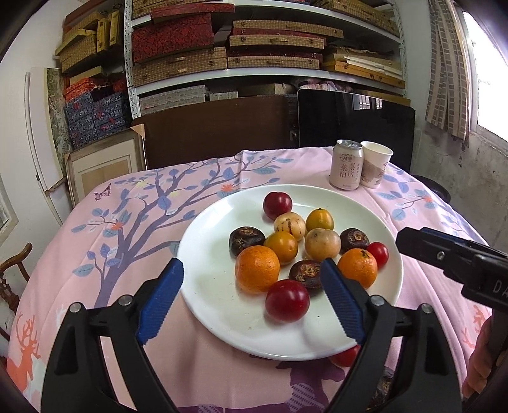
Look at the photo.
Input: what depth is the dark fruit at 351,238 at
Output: 8.2 in
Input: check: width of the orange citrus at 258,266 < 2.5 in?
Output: yes
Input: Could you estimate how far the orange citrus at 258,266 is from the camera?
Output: 6.5 in
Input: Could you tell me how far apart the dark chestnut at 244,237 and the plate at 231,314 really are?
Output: 3.5 in
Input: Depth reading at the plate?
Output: 6.3 in
